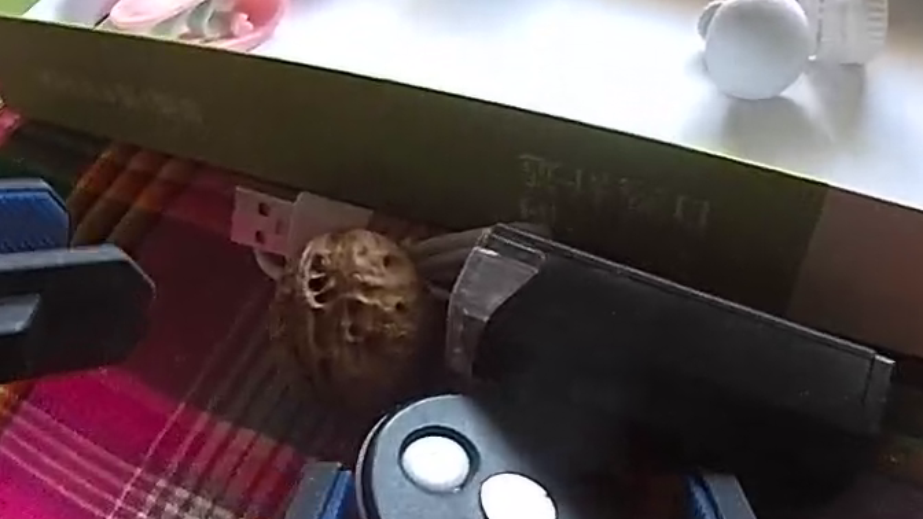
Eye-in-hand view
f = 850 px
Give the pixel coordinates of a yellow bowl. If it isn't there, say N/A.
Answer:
N/A
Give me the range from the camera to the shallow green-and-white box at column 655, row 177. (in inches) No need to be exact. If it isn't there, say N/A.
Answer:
5 inches
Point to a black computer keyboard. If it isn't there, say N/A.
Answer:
N/A
